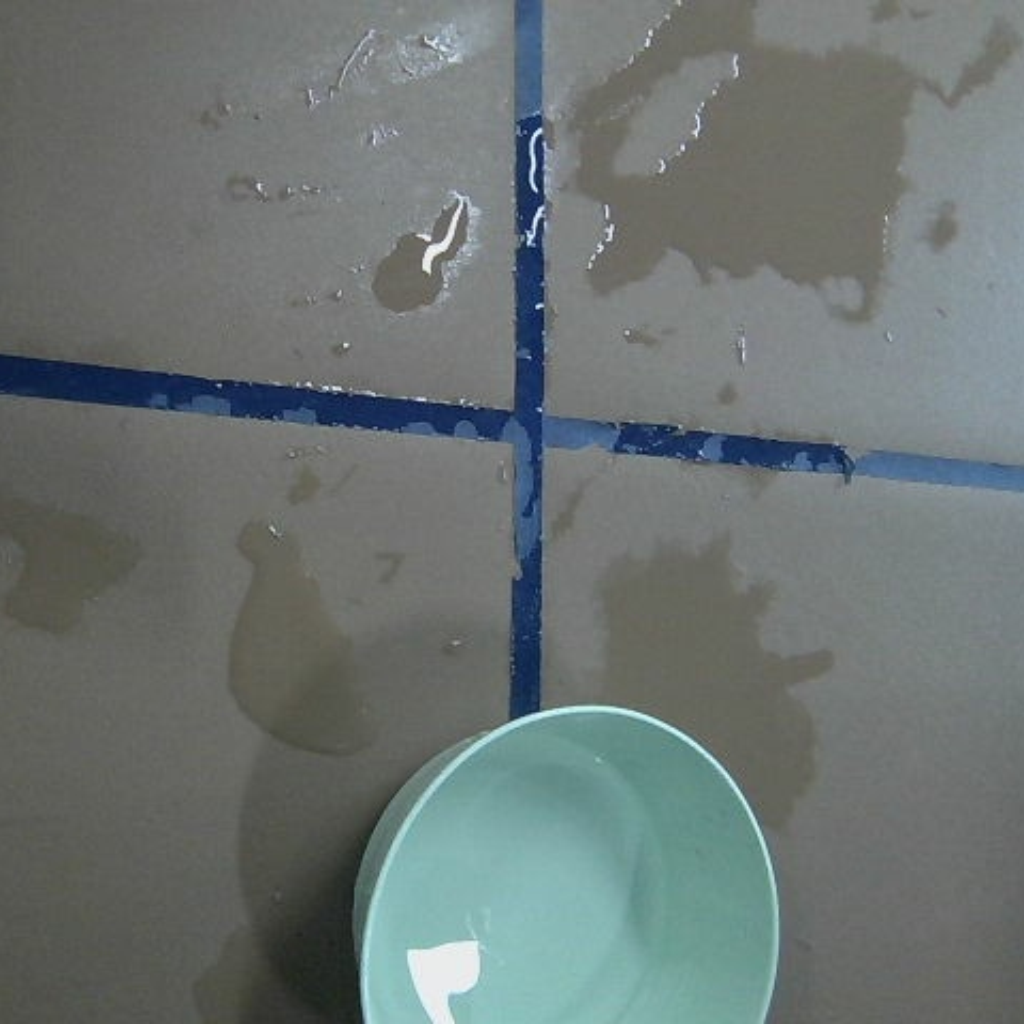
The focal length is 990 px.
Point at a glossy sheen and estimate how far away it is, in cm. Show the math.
Position in the image: (446, 982)
Opposite edges: (414, 989), (479, 977)
Size in the image = √((479 - 414)² + (989 - 977)²) = 66 px
Physical size ≈ 1.9 cm
Distance from the camera = focal length × physical size / size in the image = 990 × 1.9 / 66 = 28.5 cm
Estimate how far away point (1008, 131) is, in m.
0.39
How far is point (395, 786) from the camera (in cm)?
28.2
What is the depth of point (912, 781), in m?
0.35
